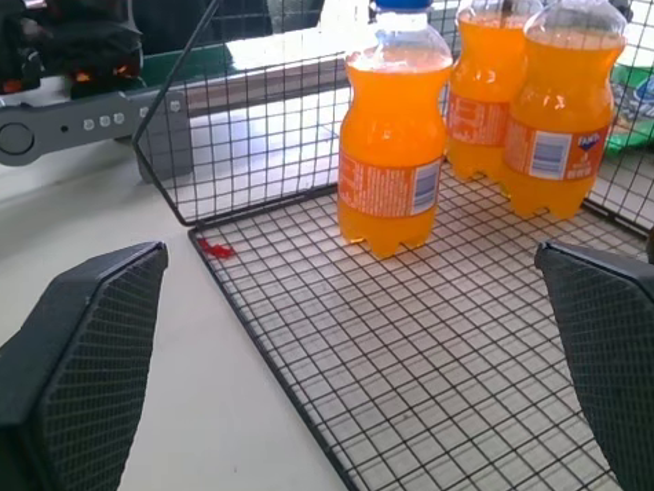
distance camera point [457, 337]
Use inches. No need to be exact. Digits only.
12
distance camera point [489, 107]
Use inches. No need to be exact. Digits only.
15
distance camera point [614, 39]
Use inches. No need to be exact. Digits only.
13
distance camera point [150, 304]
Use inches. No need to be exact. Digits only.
4
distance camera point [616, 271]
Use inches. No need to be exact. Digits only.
3
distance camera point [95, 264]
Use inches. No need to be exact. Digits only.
3
